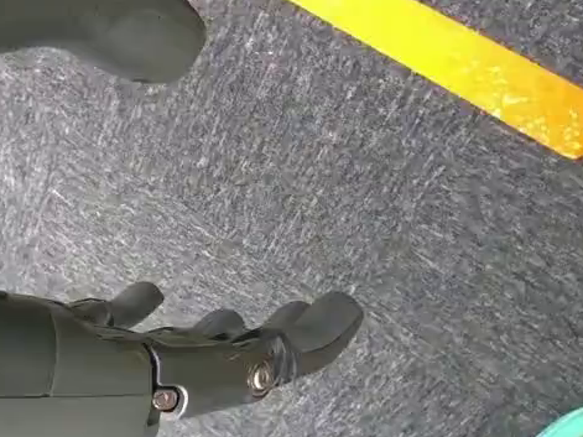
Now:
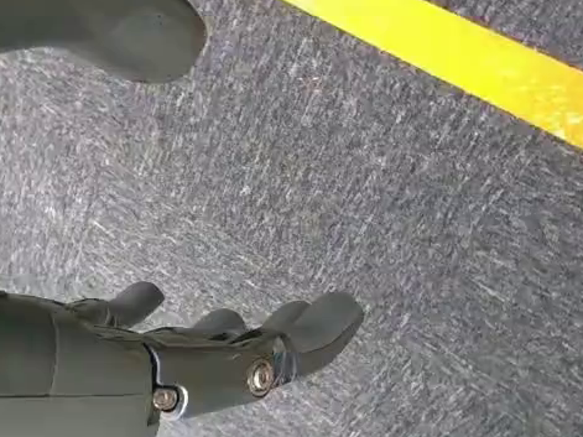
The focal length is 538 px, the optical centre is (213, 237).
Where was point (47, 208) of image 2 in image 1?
[6, 177]
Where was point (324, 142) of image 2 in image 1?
[279, 116]
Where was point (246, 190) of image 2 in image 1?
[203, 161]
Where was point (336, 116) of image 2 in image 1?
[290, 91]
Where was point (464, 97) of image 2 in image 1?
[411, 75]
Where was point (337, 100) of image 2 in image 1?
[291, 75]
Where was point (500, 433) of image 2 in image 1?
[437, 397]
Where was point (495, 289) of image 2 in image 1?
[436, 261]
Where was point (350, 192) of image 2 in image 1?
[303, 165]
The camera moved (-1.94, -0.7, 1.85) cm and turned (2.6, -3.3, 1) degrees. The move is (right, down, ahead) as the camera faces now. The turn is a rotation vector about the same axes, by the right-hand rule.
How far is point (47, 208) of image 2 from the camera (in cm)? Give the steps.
Same point in image 1: (6, 177)
Lens distortion: small
Without the rotation = (6, 177) rotated by (-2.6, 3.3, -1) degrees = (41, 206)
Disparity in x = 41 - 47 = -6 px, too small to triangulate
Depth by eye: about 106.1 cm
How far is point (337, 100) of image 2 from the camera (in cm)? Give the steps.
Same point in image 1: (291, 75)
Lens distortion: small
Without the rotation = (291, 75) rotated by (-2.6, 3.3, -1) degrees = (319, 98)
Disparity in x = 319 - 337 = -18 px
Pixels from centre = 319 - 213 = 106 px
Depth = (focal length * move right - pixels from centre * move ahead) / disparity = (538 * (-1.94) - 106 * 1.85) / (-18) = (-1043.72 - 196.1) / (-18) = -1239.82 / (-18) = 68.9 cm
